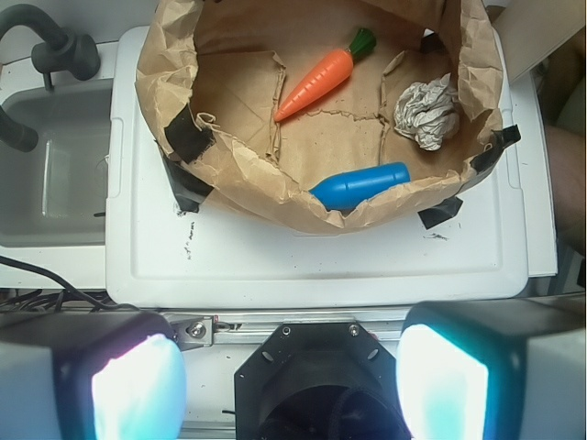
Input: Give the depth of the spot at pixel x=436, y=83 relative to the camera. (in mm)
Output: 267 mm
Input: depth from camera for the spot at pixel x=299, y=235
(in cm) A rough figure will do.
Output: 29 cm
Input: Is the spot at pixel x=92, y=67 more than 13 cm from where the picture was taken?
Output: Yes
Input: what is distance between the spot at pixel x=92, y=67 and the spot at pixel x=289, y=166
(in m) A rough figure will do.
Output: 0.25 m
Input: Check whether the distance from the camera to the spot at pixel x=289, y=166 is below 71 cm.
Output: Yes
